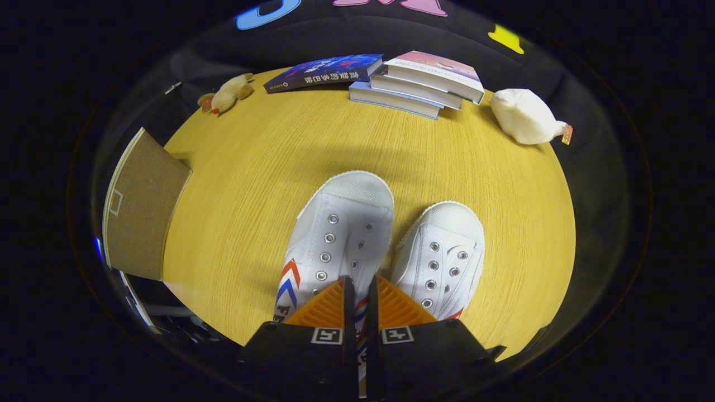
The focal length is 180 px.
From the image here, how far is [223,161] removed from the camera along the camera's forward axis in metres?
0.24

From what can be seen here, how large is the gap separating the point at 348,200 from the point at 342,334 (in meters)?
0.12

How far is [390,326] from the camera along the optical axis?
7.6cm

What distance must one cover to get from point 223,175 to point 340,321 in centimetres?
29.5

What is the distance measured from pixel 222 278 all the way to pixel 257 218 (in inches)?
4.34

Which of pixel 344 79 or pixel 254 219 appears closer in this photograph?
pixel 254 219

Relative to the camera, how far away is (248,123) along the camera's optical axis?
0.28m

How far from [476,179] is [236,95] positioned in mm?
602

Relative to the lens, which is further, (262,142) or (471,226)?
(262,142)

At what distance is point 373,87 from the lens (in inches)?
9.63

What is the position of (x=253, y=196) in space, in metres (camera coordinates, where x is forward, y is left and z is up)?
(0.212, 0.145, 0.018)

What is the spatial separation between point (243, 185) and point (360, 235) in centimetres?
19.4

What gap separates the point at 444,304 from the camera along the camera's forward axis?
4.54 inches

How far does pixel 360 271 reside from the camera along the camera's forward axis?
13.9cm

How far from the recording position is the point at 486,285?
15.7 centimetres

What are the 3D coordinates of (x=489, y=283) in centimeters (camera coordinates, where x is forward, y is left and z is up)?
(15.8, -14.5, -9.9)

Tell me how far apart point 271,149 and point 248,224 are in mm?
134

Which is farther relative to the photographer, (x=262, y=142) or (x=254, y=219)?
(x=262, y=142)

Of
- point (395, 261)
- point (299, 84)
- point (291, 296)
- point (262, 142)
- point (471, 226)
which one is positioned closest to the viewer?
point (291, 296)

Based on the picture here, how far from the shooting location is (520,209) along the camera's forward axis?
0.19m

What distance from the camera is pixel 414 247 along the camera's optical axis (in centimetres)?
14.1

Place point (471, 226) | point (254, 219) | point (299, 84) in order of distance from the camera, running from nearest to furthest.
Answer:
point (471, 226) → point (254, 219) → point (299, 84)

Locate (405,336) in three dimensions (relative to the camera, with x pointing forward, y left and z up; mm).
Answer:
(61, -19, -66)
